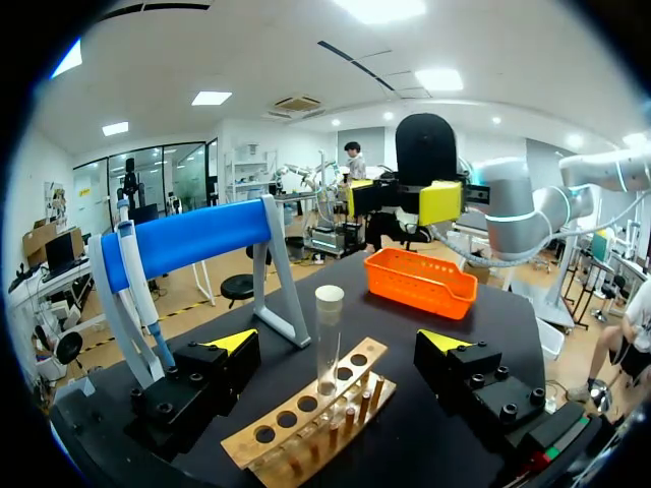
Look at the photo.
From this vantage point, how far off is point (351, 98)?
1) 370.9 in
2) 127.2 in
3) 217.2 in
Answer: 2
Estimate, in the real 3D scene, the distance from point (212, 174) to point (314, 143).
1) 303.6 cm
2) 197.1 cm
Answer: 1
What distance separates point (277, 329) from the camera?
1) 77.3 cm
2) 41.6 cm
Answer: 2
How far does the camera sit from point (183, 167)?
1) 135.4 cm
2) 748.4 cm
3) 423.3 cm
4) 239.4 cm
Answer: 3
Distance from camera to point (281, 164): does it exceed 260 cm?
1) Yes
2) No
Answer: 1
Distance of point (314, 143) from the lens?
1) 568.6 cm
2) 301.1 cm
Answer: 1
